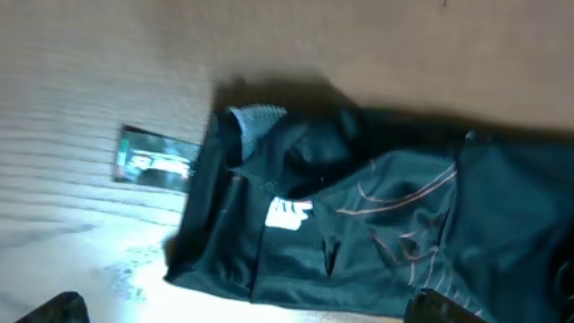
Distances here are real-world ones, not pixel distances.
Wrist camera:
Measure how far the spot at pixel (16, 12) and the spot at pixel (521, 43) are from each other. approx 29.0 cm
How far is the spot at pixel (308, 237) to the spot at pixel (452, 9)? That's roughly 15.9 cm.
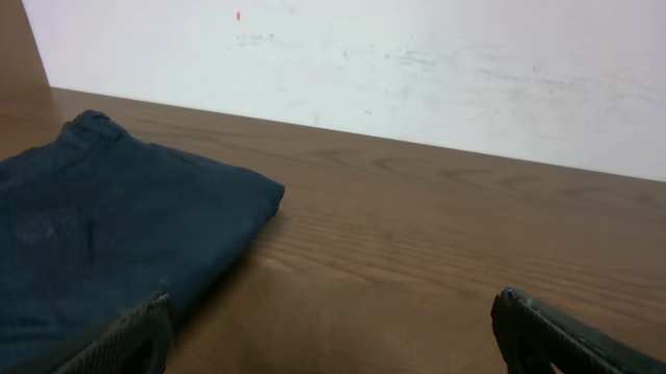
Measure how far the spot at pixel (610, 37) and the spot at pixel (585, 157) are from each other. approx 20.1 cm
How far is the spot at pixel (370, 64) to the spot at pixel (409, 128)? That's roughly 13.0 cm.
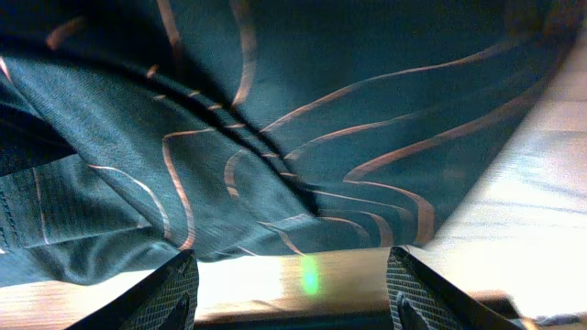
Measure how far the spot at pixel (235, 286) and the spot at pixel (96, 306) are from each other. approx 9.5 cm
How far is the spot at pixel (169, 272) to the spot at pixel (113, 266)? That's roughly 8.5 cm.
